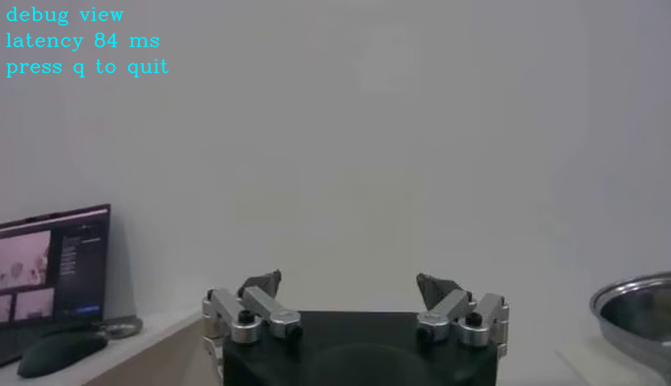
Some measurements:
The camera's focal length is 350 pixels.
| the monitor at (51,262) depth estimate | 29.8 inches. |
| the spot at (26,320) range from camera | 29.0 inches. |
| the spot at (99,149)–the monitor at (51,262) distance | 10.6 inches. |
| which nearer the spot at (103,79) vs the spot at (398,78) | The spot at (398,78). |
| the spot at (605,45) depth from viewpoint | 22.6 inches. |
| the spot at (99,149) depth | 30.7 inches. |
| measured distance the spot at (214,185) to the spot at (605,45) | 29.8 inches. |
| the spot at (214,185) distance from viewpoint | 28.3 inches. |
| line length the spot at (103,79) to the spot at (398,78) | 26.2 inches. |
